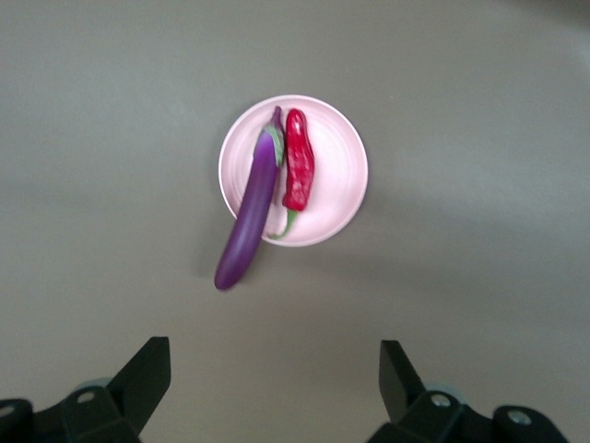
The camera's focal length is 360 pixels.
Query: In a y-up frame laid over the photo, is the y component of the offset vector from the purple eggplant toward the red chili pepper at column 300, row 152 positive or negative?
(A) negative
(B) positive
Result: (B)
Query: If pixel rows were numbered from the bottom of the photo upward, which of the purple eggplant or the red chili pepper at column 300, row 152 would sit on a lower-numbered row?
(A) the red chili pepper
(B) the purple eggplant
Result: (B)
